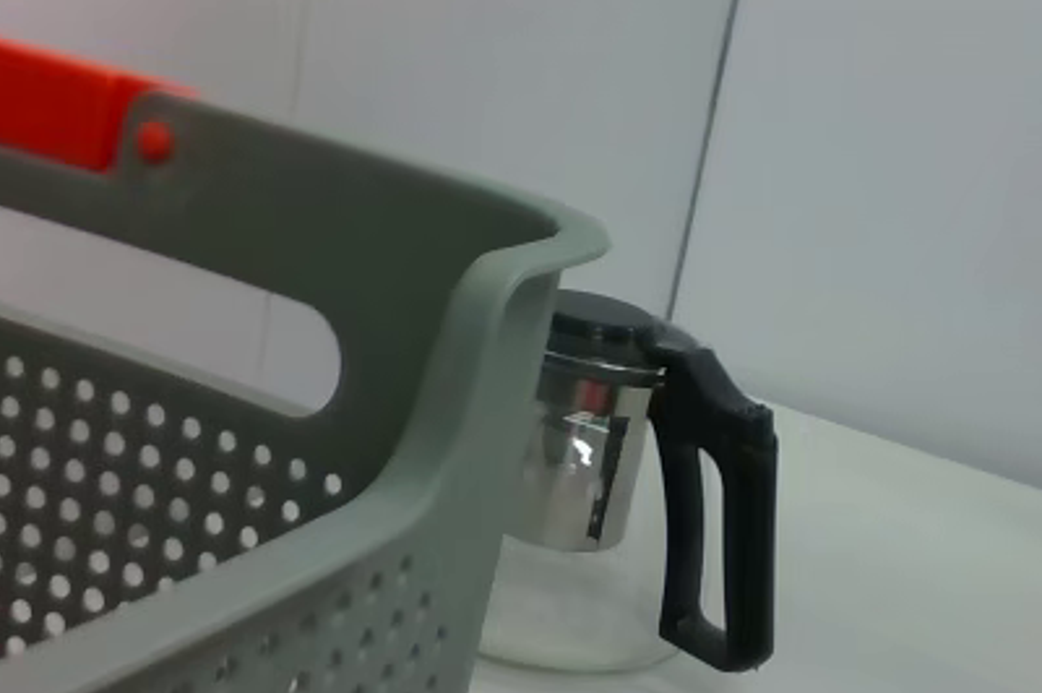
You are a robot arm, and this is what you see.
Question: Tell me how far into the scene the black handle at (699, 412) sits, measured from the camera.
Answer: about 0.53 m

Question: how long the black handle at (699, 412) is?
Answer: about 0.11 m

